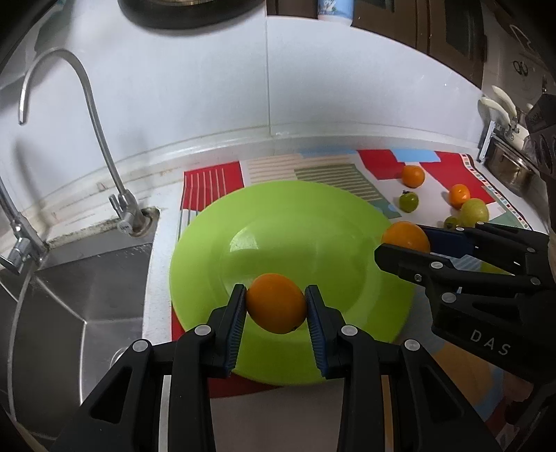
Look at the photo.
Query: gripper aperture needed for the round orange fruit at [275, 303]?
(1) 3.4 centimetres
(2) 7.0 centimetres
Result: (1)
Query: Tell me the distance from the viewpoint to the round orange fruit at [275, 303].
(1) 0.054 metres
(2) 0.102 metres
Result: (2)
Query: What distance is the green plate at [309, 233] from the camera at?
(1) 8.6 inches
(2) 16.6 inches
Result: (1)
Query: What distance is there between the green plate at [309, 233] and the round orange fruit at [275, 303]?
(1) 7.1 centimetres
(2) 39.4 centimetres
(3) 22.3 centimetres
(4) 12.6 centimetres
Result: (4)
